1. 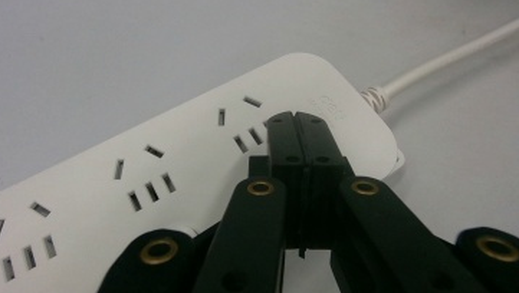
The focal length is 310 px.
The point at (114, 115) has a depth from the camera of 163 millimeters.
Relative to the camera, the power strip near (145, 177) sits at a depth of 113 millimeters.
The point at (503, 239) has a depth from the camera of 60 millimeters.
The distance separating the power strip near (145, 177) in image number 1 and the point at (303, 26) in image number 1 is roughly 130 millimeters.
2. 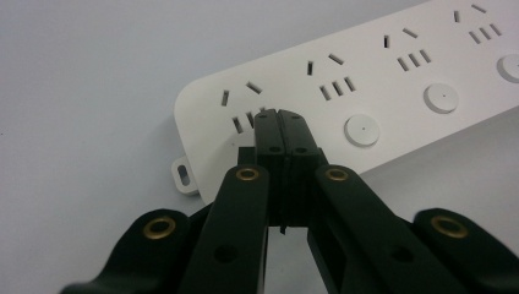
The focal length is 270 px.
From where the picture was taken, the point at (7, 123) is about 146 millimeters away.
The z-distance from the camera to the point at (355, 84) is 122 millimeters.
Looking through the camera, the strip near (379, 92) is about 121 millimeters away.
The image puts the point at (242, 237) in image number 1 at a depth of 61 millimeters.
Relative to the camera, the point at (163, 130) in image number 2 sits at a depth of 145 millimeters.
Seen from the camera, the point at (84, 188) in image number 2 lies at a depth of 134 millimeters.
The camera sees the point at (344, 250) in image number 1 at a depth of 75 millimeters.
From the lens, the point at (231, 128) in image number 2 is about 114 millimeters away.
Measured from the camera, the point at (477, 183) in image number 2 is 139 millimeters away.
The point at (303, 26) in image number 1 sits 188 millimeters from the camera.
